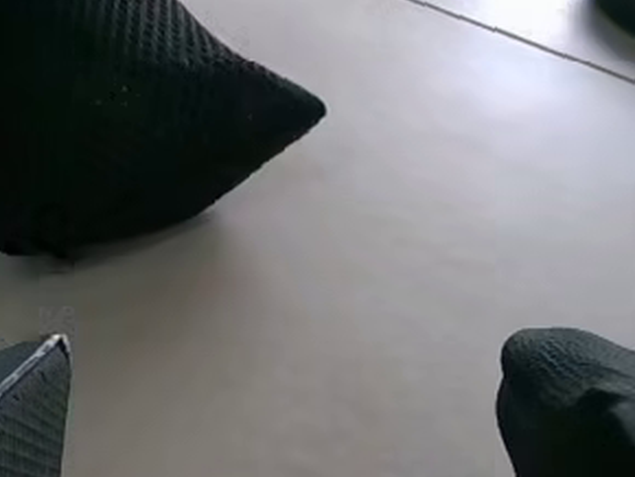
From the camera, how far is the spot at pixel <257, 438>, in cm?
~17.6 cm
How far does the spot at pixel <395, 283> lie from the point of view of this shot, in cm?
~22.3 cm
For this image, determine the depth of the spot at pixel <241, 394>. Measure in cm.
~18.6 cm
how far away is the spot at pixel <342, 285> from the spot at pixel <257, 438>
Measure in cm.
~5.7 cm
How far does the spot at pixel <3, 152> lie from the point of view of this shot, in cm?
~22.2 cm
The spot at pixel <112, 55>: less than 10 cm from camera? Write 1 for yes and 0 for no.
0
